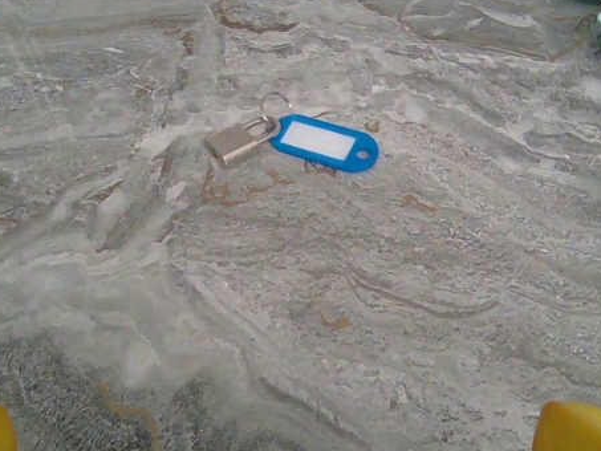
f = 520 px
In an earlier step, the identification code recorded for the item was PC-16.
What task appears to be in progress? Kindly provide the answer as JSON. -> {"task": "apparently approaching a padlock and key tag, possibly to pick them up"}
From where the camera stands, is point (195,48) or the blue key tag at (324,142) closer? -> the blue key tag at (324,142)
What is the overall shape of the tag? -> An elongated shape with rounded ends
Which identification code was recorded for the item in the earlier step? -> PC-16
checking depth order, point (94,334) or point (122,135) nearer the camera? -> point (94,334)
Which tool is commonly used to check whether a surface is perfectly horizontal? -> A spirit level
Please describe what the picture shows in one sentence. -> A small metal padlock and a blue key tag with a blank white label and a metal ring lie on a grey, marble-patterned surface, with yellow gripper tips visible at the lower corners.
